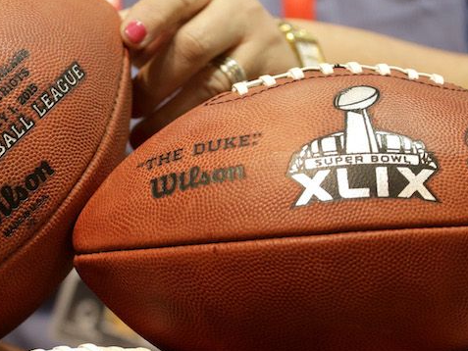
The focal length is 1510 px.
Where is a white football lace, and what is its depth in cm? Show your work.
Location: (330, 70)
Edge pixels: (234, 85), (440, 75)
Size in the image = sqrt((440 - 234)**2 + (85 - 75)**2) = 206 px
Actual size ~ 11.3 cm
Distance = focal length * actual size / size in the image = 1510 * 11.3 / 206 = 82.8 cm
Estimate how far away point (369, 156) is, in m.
0.766
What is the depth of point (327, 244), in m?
0.760
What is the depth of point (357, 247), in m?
0.759
